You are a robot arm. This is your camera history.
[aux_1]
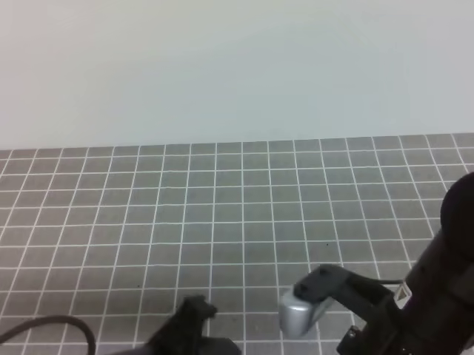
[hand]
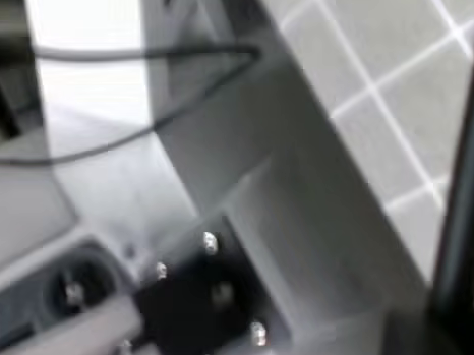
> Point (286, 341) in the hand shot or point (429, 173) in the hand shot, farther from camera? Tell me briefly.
Farther: point (286, 341) in the hand shot
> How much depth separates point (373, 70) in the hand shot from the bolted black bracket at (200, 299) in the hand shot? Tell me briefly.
That's about 5.1 cm.
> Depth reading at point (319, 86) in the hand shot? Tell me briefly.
Roughly 31.8 cm from the viewpoint.
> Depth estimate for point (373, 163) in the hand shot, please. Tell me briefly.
31.0 cm from the camera.
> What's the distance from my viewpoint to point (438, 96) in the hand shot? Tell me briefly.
It's 28.1 cm away.
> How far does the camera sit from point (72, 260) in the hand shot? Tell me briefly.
Depth: 52.0 cm.
